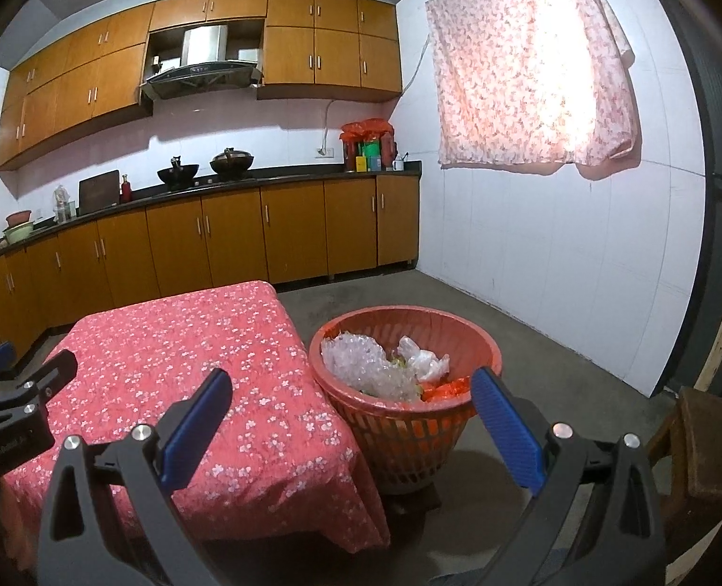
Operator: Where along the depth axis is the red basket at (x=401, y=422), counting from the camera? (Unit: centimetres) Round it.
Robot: 30
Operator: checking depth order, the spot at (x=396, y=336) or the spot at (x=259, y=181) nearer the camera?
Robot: spot at (x=396, y=336)
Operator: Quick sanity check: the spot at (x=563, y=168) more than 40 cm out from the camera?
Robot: Yes
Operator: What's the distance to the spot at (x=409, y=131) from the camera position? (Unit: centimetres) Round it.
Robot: 203
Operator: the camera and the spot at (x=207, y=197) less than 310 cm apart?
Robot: Yes
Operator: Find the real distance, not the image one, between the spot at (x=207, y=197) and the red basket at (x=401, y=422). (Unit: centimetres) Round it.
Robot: 173
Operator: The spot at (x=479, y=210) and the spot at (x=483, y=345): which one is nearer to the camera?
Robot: spot at (x=483, y=345)
